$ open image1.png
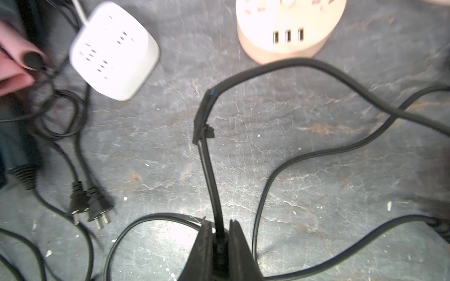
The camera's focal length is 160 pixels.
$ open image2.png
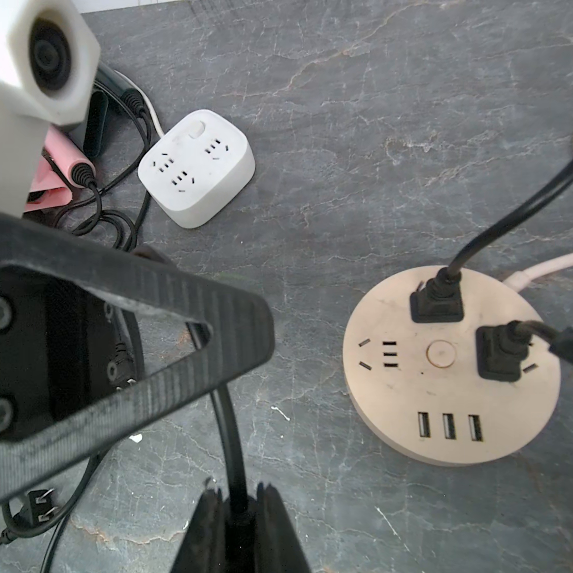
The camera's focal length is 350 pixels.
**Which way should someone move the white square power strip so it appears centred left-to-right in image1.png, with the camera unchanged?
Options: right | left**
right

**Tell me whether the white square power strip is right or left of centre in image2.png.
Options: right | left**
left

